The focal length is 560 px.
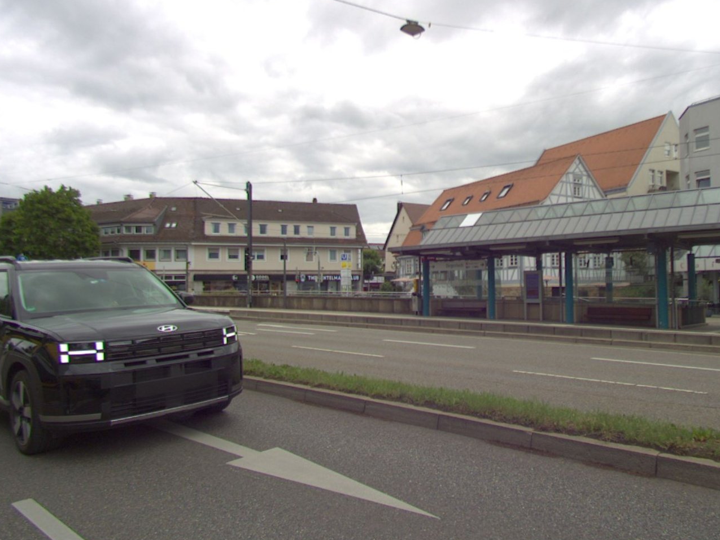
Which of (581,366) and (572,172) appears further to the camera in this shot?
(572,172)

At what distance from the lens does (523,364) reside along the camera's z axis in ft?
33.8

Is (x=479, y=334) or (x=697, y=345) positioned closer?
(x=697, y=345)

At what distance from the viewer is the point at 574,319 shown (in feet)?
69.4

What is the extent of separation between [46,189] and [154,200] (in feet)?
40.1

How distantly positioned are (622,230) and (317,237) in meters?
51.6

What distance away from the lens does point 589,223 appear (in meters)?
21.8

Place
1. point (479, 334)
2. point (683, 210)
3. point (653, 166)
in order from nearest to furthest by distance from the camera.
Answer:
point (479, 334) → point (683, 210) → point (653, 166)

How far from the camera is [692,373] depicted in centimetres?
912

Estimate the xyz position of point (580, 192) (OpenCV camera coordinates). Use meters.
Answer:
(17.51, -5.97, 43.02)

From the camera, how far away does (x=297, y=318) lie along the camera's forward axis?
28.7 m

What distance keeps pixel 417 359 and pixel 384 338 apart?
613cm

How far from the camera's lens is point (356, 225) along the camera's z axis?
233 ft

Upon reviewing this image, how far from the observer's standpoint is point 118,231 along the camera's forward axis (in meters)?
72.0

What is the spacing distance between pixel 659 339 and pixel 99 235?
192 ft

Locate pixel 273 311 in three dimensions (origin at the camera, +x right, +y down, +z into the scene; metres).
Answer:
(-5.08, 2.39, 34.25)

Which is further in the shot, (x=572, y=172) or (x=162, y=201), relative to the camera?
(x=162, y=201)

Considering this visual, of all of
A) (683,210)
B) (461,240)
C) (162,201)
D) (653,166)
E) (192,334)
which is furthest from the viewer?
(162,201)

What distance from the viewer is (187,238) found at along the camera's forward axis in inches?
2609

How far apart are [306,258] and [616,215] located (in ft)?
155

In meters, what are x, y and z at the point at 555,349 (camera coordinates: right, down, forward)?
(4.80, 1.90, 13.37)

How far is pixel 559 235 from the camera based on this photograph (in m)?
22.2

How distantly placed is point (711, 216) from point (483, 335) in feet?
30.9
